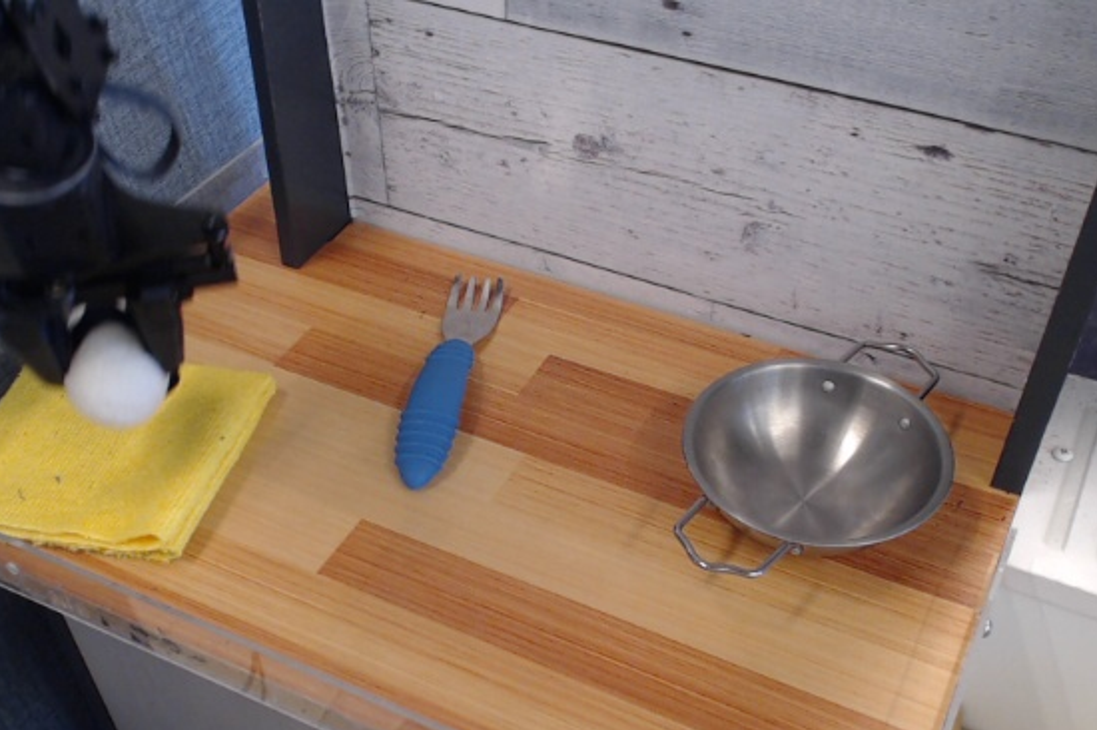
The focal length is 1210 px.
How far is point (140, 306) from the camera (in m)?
0.418
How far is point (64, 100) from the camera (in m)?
0.340
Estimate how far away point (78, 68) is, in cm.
34.5
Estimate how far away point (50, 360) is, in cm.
43.3
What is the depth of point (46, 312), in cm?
43.6
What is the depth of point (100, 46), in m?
0.362
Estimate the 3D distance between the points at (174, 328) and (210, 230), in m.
0.042
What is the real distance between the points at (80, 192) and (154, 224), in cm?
4.0
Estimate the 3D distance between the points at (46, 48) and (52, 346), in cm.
13.8
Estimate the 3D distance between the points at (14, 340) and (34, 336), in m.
0.007
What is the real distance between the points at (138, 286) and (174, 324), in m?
0.018
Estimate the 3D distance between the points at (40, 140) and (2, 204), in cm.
2.5
